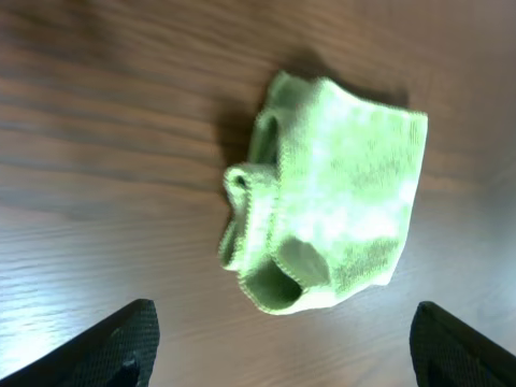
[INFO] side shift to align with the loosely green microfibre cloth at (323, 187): 2.5cm right
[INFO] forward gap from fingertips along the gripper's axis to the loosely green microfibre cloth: 11.4cm
